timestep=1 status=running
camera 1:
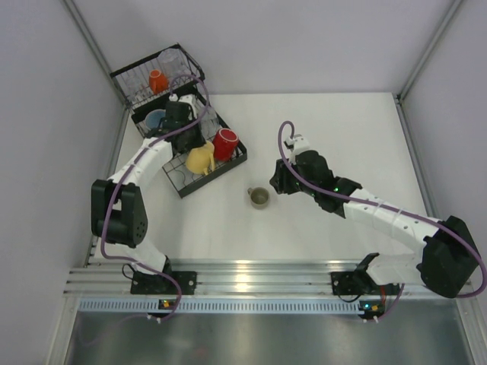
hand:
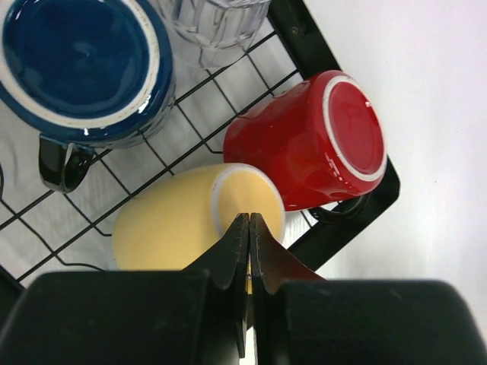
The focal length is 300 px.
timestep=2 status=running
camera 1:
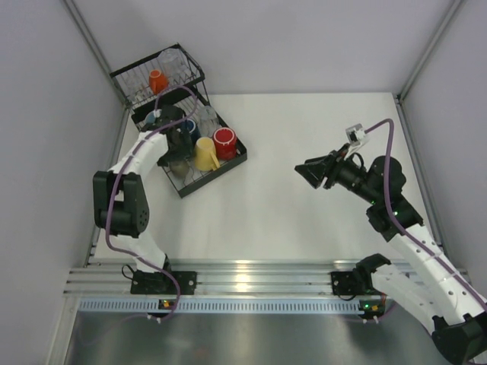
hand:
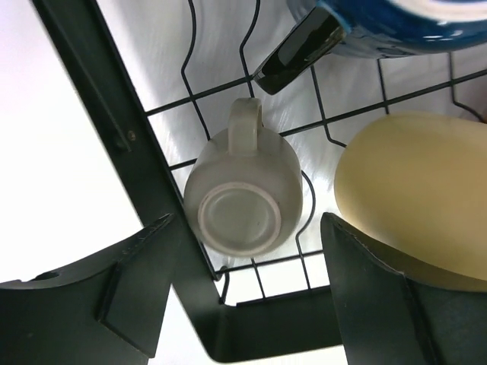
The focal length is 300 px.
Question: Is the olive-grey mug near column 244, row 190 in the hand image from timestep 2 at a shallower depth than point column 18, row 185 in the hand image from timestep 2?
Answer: Yes

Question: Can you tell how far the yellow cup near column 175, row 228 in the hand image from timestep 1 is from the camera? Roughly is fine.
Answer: 16 centimeters

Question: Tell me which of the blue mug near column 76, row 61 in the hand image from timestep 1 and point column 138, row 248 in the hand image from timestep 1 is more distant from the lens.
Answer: Point column 138, row 248 in the hand image from timestep 1

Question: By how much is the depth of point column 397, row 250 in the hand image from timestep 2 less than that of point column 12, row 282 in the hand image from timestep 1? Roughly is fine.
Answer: 12 centimeters

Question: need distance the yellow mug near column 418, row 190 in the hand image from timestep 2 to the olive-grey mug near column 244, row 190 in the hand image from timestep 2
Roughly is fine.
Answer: 7 centimeters

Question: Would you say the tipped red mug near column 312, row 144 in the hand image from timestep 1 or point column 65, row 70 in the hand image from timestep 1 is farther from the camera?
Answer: The tipped red mug near column 312, row 144 in the hand image from timestep 1

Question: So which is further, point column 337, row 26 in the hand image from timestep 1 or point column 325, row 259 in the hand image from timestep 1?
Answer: Point column 337, row 26 in the hand image from timestep 1

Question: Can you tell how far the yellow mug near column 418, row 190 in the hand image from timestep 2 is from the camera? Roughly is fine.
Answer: 11 centimeters

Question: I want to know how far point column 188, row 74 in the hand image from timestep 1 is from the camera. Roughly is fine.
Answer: 23 centimeters

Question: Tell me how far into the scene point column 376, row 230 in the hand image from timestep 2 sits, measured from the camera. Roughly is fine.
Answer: 14 centimeters

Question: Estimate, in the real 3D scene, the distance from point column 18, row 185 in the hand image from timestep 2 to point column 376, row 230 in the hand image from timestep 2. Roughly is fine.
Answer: 26 centimeters

